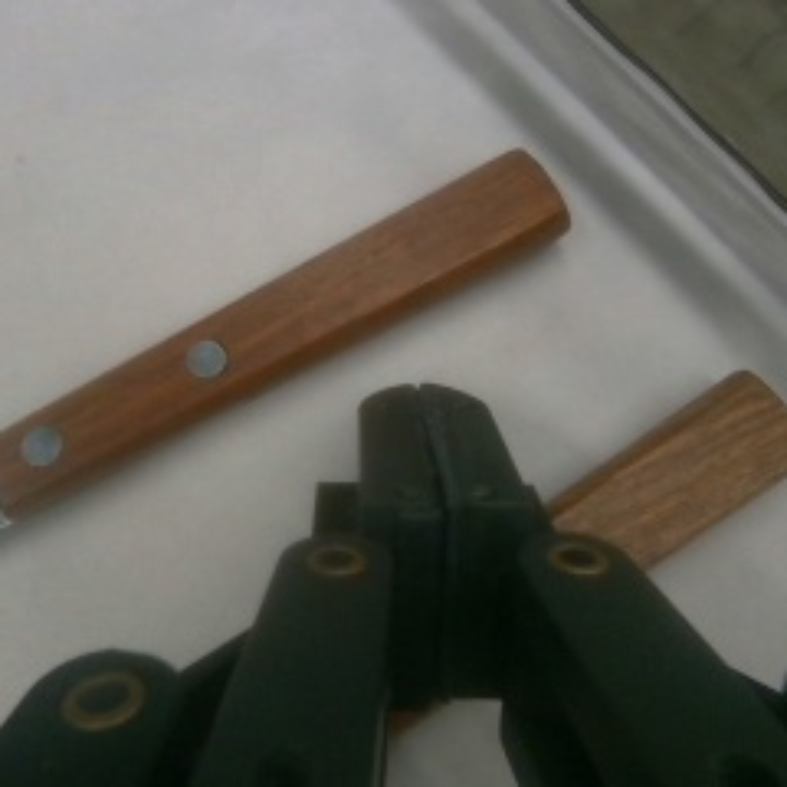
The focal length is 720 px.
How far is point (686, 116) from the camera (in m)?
0.125
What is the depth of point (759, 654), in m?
0.106
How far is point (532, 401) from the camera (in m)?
0.116
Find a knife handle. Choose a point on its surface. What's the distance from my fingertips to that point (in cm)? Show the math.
Where the fingertips would meet: at (409, 435), depth ~ 11.2 cm
Knife handle: at (490, 218), depth ~ 11.2 cm
Forward = object depth - fingertip depth = 11.2 - 11.2 = 0.0 cm
Right of the fingertips ~ 1.3 cm
Down from the fingertips ~ -3.4 cm
Total distance = sqrt(forward**2 + right**2 + down**2) = sqrt(0.0**2 + 1.3**2 + (-3.4)**2) = 3.6 cm
